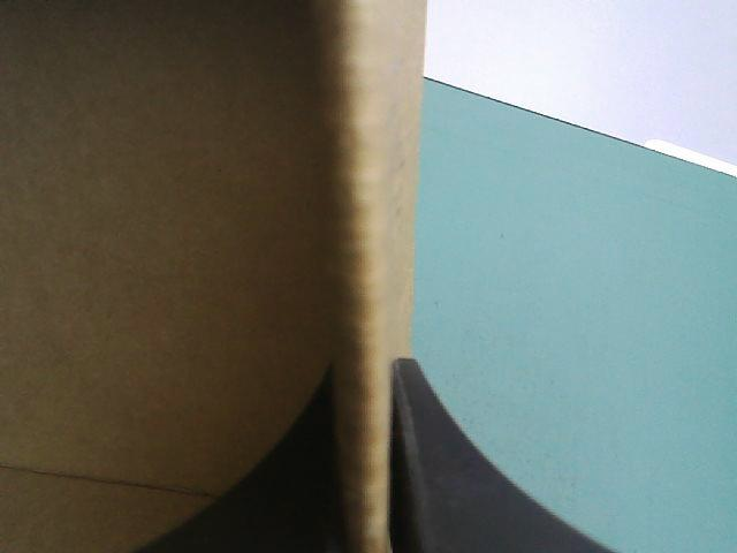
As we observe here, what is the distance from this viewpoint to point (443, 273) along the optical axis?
454mm

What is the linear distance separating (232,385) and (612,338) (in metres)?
0.377

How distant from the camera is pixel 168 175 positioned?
156mm

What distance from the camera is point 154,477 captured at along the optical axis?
0.596ft

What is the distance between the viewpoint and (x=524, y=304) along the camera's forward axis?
45.8cm

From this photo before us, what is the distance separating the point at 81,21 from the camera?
14.7 centimetres

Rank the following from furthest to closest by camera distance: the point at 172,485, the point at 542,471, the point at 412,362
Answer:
1. the point at 542,471
2. the point at 172,485
3. the point at 412,362

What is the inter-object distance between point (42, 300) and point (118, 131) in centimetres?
5.8

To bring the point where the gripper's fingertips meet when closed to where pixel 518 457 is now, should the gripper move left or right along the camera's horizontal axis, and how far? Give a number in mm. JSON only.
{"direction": "right", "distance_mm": 107}

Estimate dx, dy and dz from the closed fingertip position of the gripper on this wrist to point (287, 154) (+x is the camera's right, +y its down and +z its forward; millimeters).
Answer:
(-22, -57, 28)

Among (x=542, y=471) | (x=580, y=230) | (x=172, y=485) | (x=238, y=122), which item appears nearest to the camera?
(x=238, y=122)

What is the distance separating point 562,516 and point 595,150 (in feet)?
1.044

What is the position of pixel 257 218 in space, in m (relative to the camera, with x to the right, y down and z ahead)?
(-0.030, -0.009, 0.156)

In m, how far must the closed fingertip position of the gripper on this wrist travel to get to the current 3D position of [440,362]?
0.312

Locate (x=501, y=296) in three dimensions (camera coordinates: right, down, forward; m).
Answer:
(0.108, 0.038, 0.456)

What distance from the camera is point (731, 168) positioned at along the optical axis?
0.557m

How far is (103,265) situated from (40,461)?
7.2cm

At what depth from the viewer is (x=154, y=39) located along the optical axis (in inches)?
5.74

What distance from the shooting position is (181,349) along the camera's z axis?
16.9 centimetres

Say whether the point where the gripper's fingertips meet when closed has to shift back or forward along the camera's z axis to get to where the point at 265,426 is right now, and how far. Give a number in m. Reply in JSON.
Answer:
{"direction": "forward", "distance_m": 0.052}

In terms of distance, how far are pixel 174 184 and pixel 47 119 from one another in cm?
3.8

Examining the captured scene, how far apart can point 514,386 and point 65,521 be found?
1.056 feet

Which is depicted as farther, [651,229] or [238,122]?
[651,229]

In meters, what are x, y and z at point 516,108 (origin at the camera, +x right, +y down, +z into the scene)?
(0.140, -0.132, 0.535)

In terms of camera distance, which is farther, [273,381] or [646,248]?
[646,248]

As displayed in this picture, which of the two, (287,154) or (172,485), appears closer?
(287,154)

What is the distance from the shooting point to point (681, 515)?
41.8 centimetres
